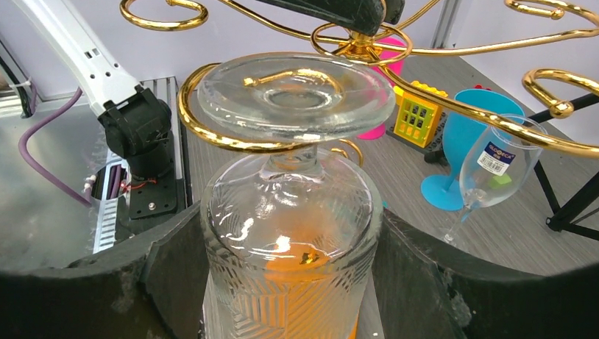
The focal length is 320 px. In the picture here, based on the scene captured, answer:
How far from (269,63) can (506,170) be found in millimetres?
270

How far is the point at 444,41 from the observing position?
2.923ft

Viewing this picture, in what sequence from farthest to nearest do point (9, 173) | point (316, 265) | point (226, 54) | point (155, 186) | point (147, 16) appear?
point (226, 54) → point (147, 16) → point (9, 173) → point (155, 186) → point (316, 265)

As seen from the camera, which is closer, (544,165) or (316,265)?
(316,265)

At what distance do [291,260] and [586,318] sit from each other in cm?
7.6

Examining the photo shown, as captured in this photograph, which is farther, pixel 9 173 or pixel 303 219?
pixel 9 173

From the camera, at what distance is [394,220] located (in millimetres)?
116

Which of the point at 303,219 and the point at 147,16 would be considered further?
the point at 147,16

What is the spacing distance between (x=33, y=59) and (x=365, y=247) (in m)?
0.81

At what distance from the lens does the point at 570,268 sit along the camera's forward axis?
424 millimetres

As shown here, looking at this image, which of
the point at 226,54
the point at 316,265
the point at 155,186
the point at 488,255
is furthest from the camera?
the point at 226,54

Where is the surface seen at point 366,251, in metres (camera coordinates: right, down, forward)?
(0.024, 0.029, 0.115)

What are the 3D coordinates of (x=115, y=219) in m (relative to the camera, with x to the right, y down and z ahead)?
(-0.276, 0.075, 0.474)

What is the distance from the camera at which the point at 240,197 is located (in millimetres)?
117

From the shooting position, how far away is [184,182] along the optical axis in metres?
0.53

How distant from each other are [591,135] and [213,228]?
75.1cm

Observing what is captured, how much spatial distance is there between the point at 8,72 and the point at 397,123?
2.509 ft

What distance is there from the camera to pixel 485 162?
302 millimetres

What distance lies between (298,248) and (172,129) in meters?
0.58

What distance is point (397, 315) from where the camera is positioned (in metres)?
0.11

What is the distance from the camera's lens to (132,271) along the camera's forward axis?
72mm

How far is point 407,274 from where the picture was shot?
0.10 meters

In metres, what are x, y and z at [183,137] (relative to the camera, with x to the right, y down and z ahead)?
(-0.225, -0.063, 0.616)
